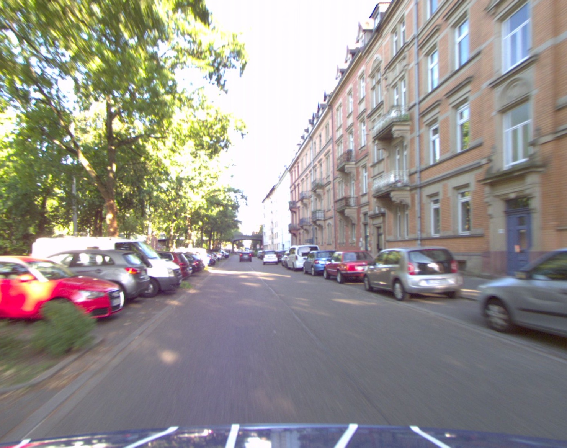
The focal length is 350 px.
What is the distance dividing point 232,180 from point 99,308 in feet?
73.5

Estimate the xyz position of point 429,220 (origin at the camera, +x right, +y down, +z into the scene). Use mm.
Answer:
(7243, -88, 19204)

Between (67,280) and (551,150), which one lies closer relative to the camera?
(67,280)

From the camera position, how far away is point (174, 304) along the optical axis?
1029cm

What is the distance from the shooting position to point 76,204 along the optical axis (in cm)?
1942

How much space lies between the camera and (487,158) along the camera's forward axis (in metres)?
14.8

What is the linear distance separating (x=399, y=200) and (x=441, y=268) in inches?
446

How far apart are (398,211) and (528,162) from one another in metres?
10.2

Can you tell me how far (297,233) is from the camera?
190 feet

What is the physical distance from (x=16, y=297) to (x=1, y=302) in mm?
305

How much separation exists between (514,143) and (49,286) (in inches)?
637

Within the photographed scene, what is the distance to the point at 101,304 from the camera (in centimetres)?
640

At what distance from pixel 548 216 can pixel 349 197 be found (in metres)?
17.9

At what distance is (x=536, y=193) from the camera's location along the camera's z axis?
12.3m

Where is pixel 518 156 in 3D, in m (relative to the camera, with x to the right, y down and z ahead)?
(8.76, -2.47, 14.98)

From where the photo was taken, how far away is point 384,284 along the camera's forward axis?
10.8 metres

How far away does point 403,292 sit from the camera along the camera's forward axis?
959 cm

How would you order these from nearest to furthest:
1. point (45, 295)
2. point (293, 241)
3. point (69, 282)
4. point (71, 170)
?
point (45, 295) < point (69, 282) < point (71, 170) < point (293, 241)

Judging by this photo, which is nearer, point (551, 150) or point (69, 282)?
point (69, 282)

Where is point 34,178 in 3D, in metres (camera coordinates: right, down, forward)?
(-12.55, -2.29, 16.08)

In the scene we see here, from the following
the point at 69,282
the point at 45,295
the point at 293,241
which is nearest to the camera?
the point at 45,295

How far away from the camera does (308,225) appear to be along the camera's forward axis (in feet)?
159

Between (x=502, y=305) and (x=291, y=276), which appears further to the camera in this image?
(x=291, y=276)
